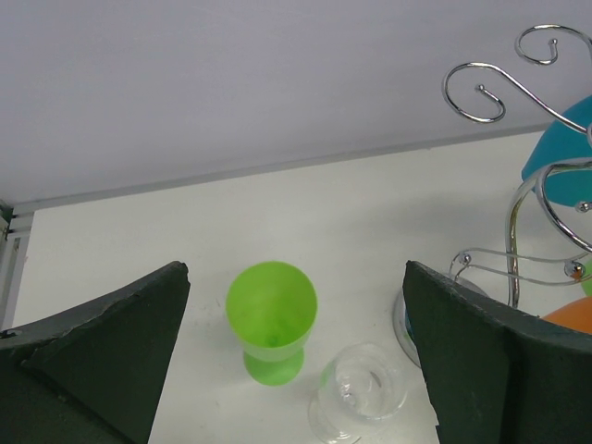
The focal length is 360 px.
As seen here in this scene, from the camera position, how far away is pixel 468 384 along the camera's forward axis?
0.092 m

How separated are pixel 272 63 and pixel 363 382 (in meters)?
0.433

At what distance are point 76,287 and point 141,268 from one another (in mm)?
89

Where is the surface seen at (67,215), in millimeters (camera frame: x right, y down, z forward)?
(-362, -17, 570)

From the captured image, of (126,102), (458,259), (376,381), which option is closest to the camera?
(376,381)

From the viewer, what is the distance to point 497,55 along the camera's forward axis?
60.7 cm

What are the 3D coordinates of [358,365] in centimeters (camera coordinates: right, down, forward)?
(4.9, 11.0, 28.3)

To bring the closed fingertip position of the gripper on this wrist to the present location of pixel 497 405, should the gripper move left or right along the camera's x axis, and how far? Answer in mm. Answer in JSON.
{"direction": "right", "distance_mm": 44}

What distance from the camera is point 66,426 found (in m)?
0.074

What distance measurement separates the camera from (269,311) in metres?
0.396

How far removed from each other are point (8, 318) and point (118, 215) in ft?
0.646

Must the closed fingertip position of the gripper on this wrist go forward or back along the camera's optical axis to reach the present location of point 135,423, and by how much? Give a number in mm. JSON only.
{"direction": "back", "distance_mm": 48}

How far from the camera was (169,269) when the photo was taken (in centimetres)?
13.1

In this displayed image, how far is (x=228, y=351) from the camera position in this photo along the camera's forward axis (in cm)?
45.8

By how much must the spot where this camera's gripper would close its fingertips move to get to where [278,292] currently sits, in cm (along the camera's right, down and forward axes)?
(-1.8, 5.1, 22.6)

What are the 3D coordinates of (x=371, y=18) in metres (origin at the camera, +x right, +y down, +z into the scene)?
(0.104, -0.287, 0.500)

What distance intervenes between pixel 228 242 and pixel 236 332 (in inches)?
10.33

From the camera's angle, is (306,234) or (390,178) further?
(390,178)

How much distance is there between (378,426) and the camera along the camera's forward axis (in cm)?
26.9

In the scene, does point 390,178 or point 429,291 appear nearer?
point 429,291

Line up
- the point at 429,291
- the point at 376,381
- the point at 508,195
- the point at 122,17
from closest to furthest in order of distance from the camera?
the point at 429,291 → the point at 376,381 → the point at 122,17 → the point at 508,195

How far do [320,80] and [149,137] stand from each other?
279mm

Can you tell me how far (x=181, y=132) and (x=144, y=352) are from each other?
51.3cm

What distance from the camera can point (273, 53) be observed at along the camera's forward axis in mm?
503

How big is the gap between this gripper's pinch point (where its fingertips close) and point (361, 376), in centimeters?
17.1

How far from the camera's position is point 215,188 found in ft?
2.018

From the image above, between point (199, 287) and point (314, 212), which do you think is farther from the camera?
point (314, 212)
